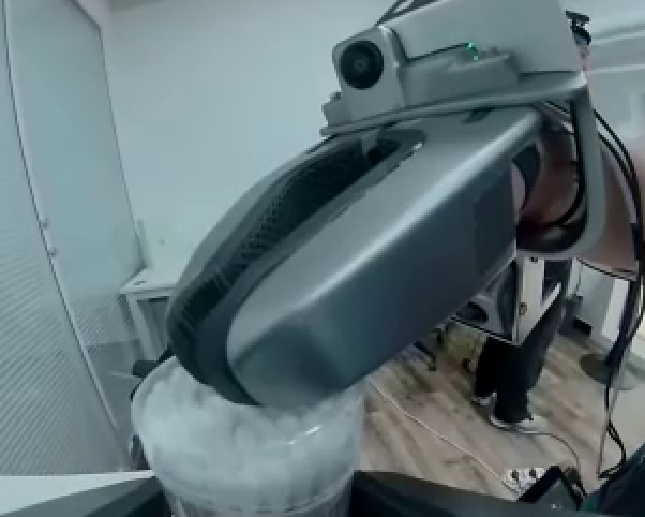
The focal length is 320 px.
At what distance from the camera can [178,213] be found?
1.94 m

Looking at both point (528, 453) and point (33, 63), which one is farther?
point (528, 453)

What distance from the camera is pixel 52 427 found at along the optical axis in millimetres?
663

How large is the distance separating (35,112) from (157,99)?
41.72 inches

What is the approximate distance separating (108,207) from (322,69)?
1653 mm

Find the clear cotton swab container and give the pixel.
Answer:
[256, 494]

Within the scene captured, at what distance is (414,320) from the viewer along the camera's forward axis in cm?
6.9

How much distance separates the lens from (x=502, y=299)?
0.416 feet

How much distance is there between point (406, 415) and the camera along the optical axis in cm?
151.1

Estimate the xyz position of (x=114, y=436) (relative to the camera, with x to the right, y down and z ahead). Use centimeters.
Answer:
(-85.7, 73.3, 103.3)

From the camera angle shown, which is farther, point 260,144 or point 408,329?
point 260,144

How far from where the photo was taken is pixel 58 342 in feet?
2.68

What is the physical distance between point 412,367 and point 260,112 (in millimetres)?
1869

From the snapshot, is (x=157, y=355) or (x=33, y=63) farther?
(x=157, y=355)

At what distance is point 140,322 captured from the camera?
4.911ft

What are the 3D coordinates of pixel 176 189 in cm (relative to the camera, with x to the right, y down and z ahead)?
(-89.5, -46.0, 191.7)

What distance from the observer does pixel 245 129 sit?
6.672ft

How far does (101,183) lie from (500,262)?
1792 millimetres
